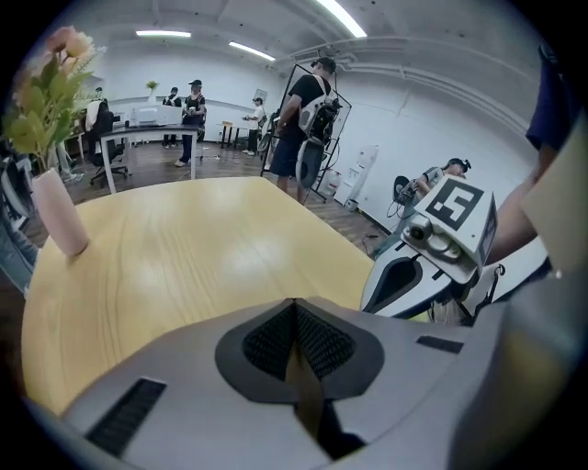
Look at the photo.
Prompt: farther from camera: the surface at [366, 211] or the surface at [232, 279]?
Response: The surface at [366, 211]

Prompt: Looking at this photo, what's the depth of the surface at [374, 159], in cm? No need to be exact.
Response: 225 cm

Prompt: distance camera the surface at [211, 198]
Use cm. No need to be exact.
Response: 28 cm

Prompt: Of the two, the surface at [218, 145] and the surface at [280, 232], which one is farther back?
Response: The surface at [218, 145]

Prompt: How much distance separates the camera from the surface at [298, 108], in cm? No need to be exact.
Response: 88 cm

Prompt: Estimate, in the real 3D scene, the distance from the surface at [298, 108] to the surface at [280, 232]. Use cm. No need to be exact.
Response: 115 cm

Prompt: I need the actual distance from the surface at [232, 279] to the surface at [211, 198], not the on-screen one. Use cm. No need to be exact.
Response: 21 cm

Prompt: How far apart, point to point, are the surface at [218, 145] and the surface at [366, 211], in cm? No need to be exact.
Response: 483 cm

